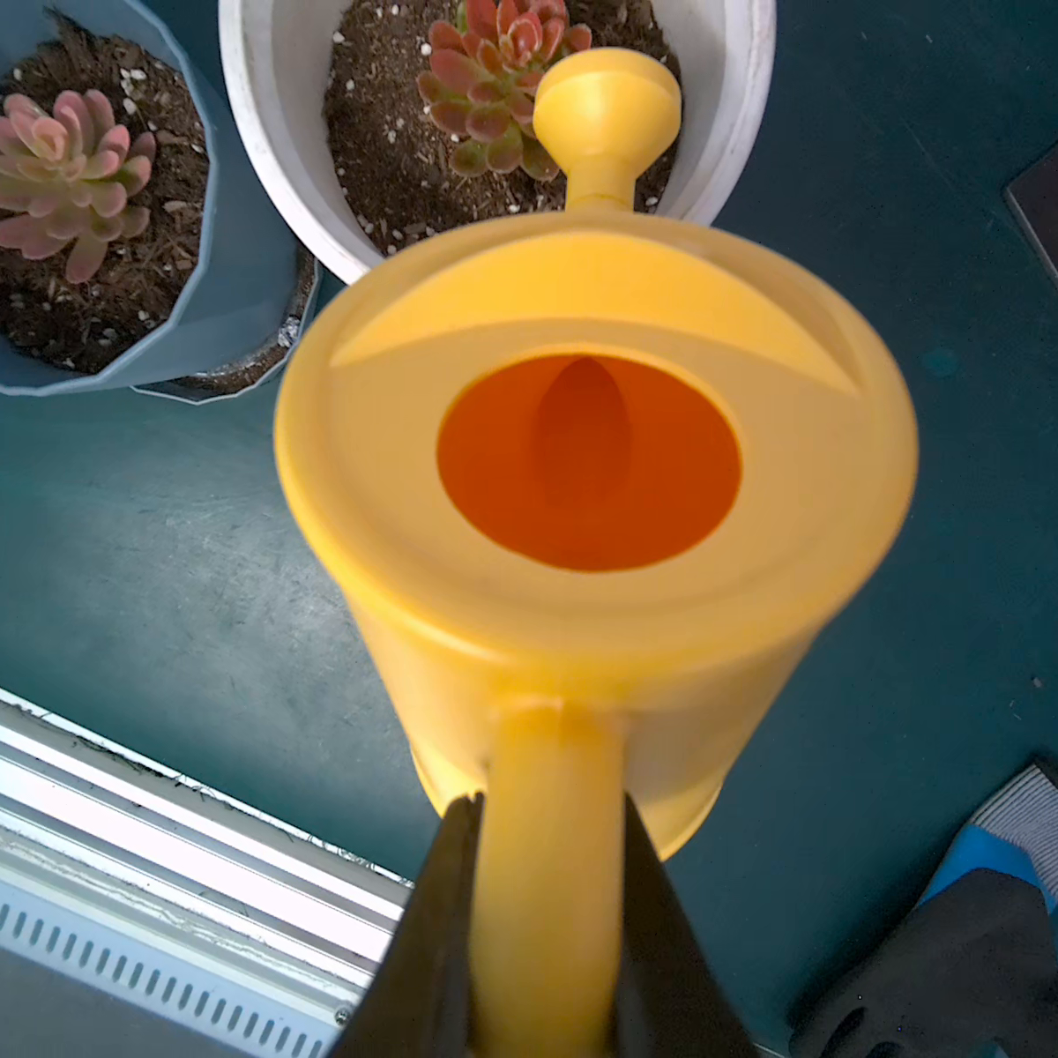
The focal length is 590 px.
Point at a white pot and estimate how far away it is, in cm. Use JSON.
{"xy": [719, 34], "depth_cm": 19.5}
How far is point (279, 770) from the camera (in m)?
0.362
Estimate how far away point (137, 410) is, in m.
0.336
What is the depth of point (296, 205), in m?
0.186
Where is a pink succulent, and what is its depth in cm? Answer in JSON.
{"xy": [67, 170], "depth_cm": 21.9}
